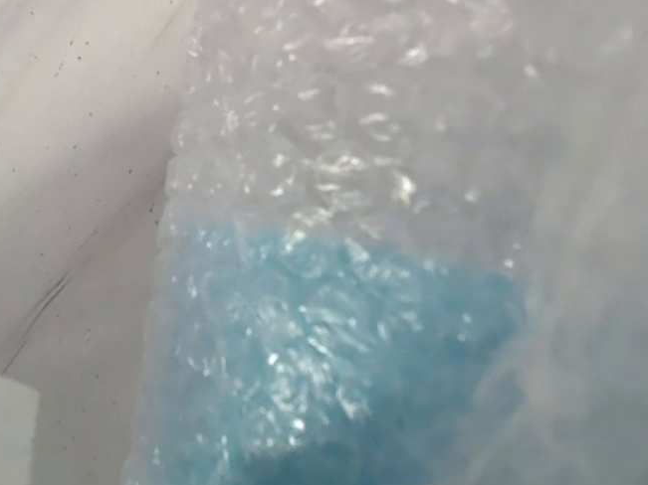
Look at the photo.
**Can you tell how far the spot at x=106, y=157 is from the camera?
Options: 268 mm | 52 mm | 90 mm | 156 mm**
268 mm

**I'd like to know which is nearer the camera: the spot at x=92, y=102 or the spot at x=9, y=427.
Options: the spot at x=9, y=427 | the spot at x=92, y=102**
the spot at x=9, y=427

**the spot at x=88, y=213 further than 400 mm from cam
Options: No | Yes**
No

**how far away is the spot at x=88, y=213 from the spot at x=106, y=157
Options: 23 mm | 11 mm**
23 mm

